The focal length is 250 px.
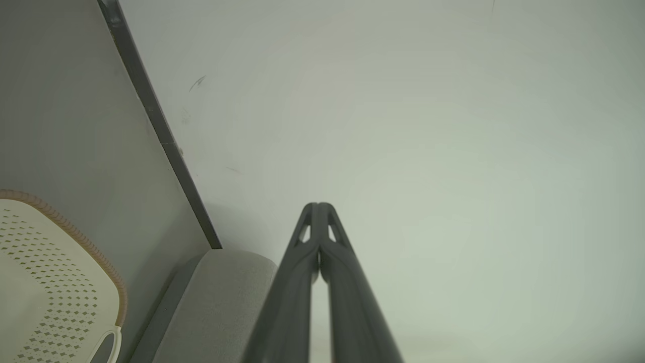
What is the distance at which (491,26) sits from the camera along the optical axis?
1.131 feet

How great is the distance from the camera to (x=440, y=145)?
1.438 ft

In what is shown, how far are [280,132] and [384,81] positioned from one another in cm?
20.4

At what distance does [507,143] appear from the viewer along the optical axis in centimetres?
42.7

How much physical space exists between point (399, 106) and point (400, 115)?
16 mm

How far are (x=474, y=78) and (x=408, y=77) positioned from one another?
0.10 meters

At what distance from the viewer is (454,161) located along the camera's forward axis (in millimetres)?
452

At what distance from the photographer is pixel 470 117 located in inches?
16.08

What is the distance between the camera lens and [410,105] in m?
0.41

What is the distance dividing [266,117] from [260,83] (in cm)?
5.9

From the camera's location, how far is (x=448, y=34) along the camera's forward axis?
0.35m

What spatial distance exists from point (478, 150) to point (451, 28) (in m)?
0.21

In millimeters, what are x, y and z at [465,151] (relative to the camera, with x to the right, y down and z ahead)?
(259, -73, 441)

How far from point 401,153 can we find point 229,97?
1.093 feet

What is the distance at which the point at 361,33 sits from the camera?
368mm

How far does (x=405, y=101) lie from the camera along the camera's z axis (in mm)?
409

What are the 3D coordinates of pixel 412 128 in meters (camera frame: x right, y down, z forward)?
(0.158, -0.111, 0.429)

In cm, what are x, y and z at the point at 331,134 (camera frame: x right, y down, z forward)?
(1.5, -10.5, 45.4)
